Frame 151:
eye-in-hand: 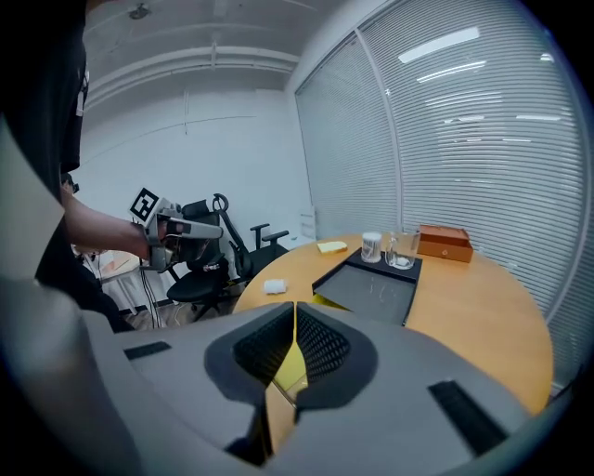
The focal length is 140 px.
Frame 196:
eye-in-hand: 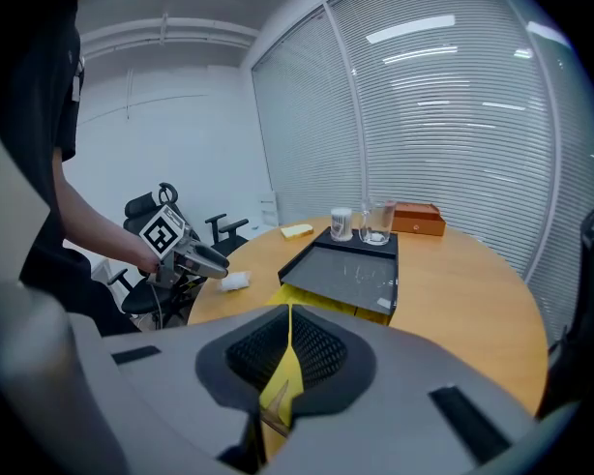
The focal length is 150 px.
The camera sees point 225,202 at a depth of 1.57 m.
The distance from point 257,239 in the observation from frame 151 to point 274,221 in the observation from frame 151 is 0.33 m.
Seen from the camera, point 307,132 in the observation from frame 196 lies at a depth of 1.03 m.
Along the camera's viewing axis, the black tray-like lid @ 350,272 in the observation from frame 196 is 0.27 m out.
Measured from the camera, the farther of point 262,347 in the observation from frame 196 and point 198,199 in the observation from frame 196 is point 198,199 in the observation from frame 196.
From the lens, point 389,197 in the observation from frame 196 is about 0.79 m away.
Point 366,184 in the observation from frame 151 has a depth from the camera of 1.01 m.
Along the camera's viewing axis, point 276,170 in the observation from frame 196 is 1.48 m out.
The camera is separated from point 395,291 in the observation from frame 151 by 0.26 m.
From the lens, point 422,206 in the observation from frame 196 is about 0.59 m away.
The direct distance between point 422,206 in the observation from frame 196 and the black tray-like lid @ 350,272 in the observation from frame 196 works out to 0.64 m.
